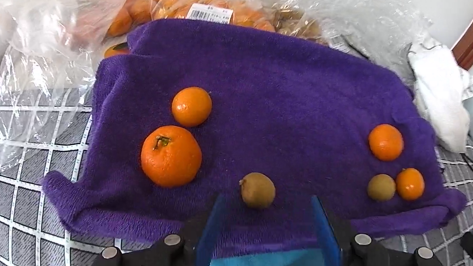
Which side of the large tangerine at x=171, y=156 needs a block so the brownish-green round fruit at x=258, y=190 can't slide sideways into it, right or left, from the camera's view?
Right
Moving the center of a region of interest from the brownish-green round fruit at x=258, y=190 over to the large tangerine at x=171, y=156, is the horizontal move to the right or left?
Left
